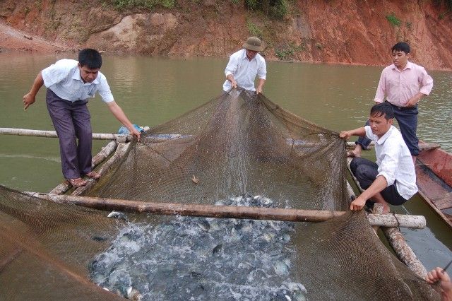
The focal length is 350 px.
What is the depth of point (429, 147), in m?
5.148
